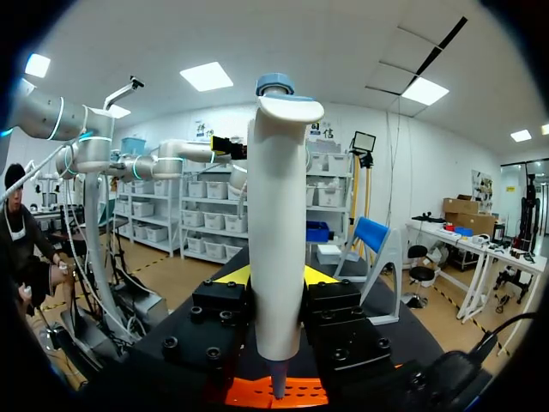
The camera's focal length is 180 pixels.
Can you tell how far point (323, 166) is from the camera? Report lengths in m. Roughly is fine. Answer in a sentence.

Point (323, 166) is at a depth of 2.2 m.

What distance is there between point (349, 218) and point (323, 226)? Report lengths in m. Roughly is fine. Answer in a sentence.

The real-world distance between point (349, 218) and point (323, 226) is approximately 0.5 m.

In this image, which is closer: point (349, 218) or point (165, 216)? Answer in a sentence.

Of the two, point (349, 218) and point (165, 216), the one nearest the camera is point (349, 218).

